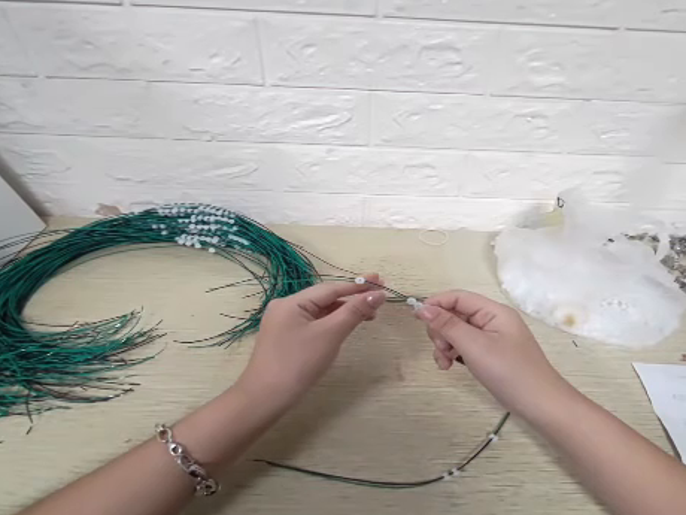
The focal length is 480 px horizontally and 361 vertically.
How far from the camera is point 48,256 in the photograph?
0.48m

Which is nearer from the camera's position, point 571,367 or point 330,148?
point 571,367

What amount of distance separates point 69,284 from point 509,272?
413mm

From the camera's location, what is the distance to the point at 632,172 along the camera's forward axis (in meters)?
0.47

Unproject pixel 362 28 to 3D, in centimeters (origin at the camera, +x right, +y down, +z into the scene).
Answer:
(1.7, -24.4, 36.4)

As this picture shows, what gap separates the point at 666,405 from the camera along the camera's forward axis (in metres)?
0.35

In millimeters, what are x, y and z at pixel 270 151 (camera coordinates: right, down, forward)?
(-71, -143, 476)

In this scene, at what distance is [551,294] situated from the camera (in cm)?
42.0

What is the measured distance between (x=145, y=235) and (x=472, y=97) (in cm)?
36.5

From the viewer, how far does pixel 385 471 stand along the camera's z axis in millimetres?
319

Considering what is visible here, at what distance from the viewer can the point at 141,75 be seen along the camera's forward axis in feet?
1.36

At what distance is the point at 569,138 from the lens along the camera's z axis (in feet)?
1.44

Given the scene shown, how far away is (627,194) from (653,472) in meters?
0.38

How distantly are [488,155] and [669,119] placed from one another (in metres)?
0.17

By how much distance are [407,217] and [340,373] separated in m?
0.25

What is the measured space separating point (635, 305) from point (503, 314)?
19.3 cm

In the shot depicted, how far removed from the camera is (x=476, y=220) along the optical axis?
53.7 cm

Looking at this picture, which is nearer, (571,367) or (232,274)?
(571,367)

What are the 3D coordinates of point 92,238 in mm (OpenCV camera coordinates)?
(-247, -28, 500)

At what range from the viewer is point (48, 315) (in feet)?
1.46
